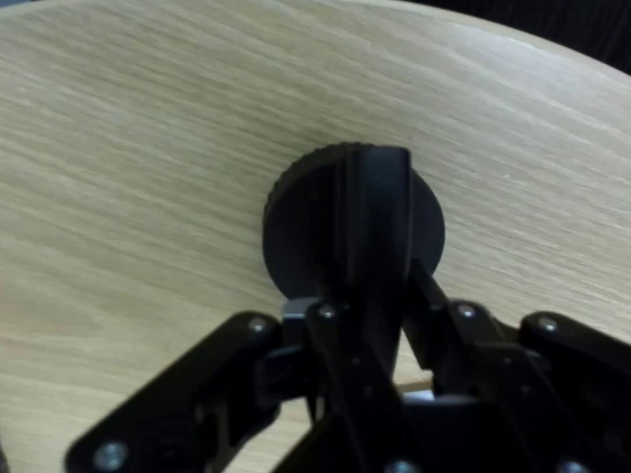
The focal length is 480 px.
**Estimate how far from the lens the spot at (589, 199) is. Measure in cm.**
20.2cm.

**Kindly provide the distance between the spot at (589, 199) and the loop handle @ (378, 209). Measure in cm.**
11.3cm.

**Determine the distance from the spot at (21, 312) to the spot at (285, 201). Measure in cm.**
13.1cm.

